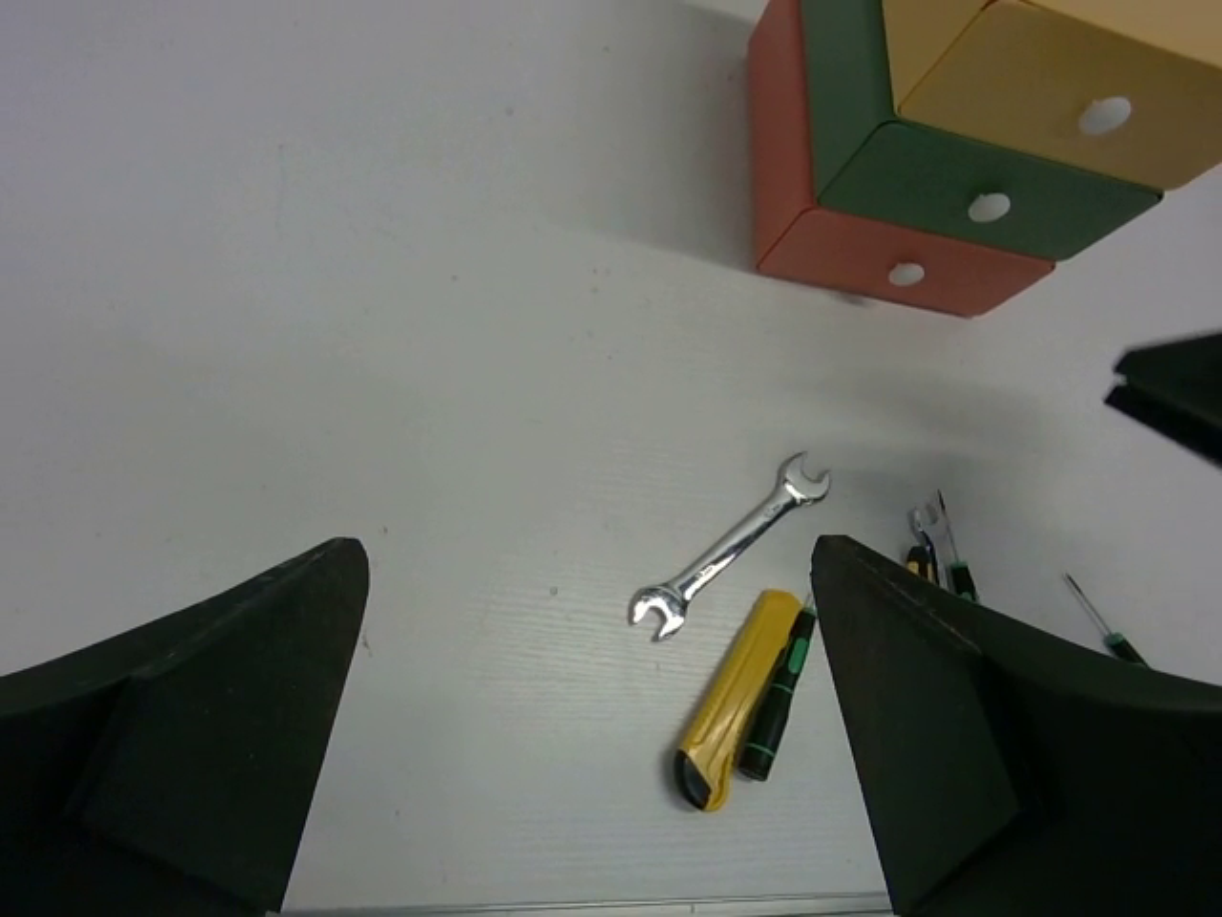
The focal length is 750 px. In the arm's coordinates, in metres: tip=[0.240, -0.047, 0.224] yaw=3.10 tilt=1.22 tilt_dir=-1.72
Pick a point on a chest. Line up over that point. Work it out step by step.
Chest: pixel (821, 172)
Going straight down, the gripper lands at: (470, 647)
Offset right in the image ≈ 0.172 m
Offset up in the image ≈ 0.256 m
Image right, in the arm's axes = (cos(yaw), sin(yaw)) = (cos(3.10), sin(3.10)) = (-0.999, 0.042)
Image up, in the arm's axes = (-sin(yaw), cos(yaw)) = (-0.042, -0.999)
Move = offset right * image right + offset up * image up = 0.172 * (-0.999, 0.042) + 0.256 * (-0.042, -0.999) = (-0.183, -0.249) m
Target = tip + move = (0.240, -0.047) + (-0.183, -0.249) = (0.057, -0.296) m
Length of the move = sqrt((-0.183)^2 + (-0.249)^2) = 0.309 m
Lined up before the move (within 0.02 m)? 0.309 >= 0.02, so no
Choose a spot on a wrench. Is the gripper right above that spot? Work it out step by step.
Wrench: pixel (724, 554)
Going straight down, the gripper lands at: (470, 647)
Offset right in the image ≈ 0.138 m
Offset up in the image ≈ 0.054 m
Image right, in the arm's axes = (cos(yaw), sin(yaw)) = (cos(3.10), sin(3.10)) = (-0.999, 0.042)
Image up, in the arm's axes = (-sin(yaw), cos(yaw)) = (-0.042, -0.999)
Move = offset right * image right + offset up * image up = 0.138 * (-0.999, 0.042) + 0.054 * (-0.042, -0.999) = (-0.140, -0.048) m
Target = tip + move = (0.240, -0.047) + (-0.140, -0.048) = (0.100, -0.095) m
Length of the move = sqrt((-0.140)^2 + (-0.048)^2) = 0.148 m
Lined up (within 0.02 m)? 0.148 >= 0.02, so no
